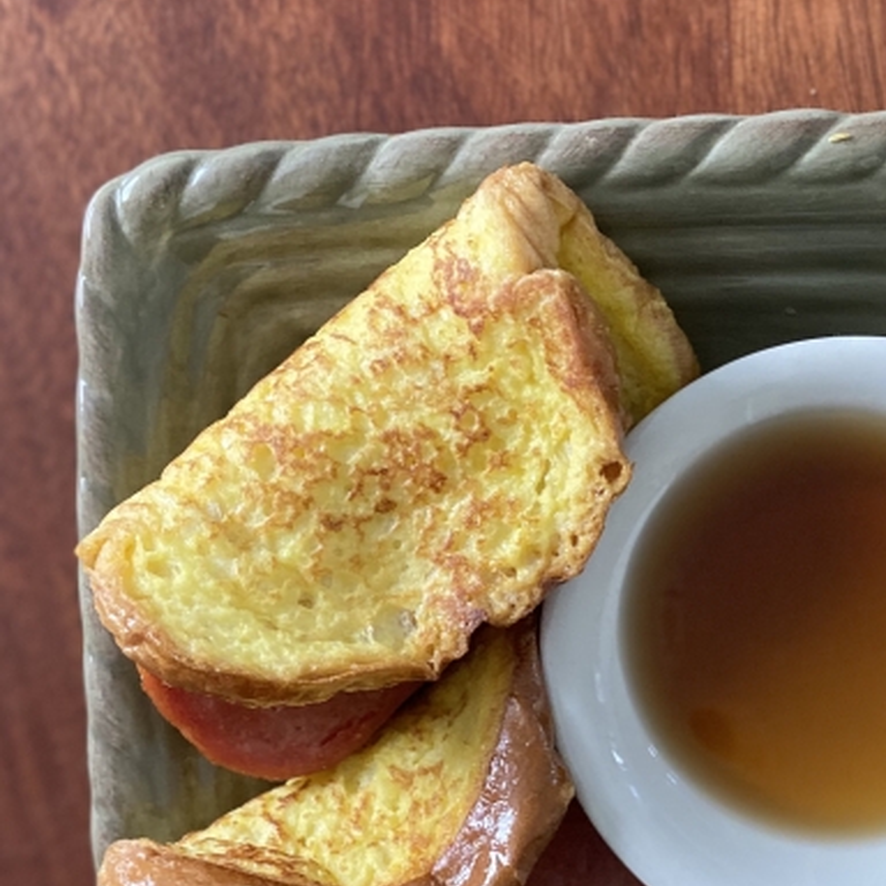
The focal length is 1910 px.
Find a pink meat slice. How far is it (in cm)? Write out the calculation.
Position in the image: (275, 727)
Edge pixels: (155, 707), (384, 725)
Span in pixels = √((384 - 155)² + (725 - 707)²) = 230 px
Actual span ≈ 3.5 cm
Depth = focal length × actual span / span in pixels = 1910 × 3.5 / 230 = 29.1 cm
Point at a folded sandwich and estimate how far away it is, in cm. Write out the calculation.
Position in the image: (393, 483)
Edge pixels: (162, 709), (624, 257)
Span in pixels = √((624 - 162)² + (709 - 257)²) = 646 px
Actual span ≈ 9.4 cm
Depth = focal length × actual span / span in pixels = 1910 × 9.4 / 646 = 27.8 cm
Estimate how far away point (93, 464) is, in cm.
28.7
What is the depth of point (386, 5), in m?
0.319
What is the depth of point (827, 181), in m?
0.286
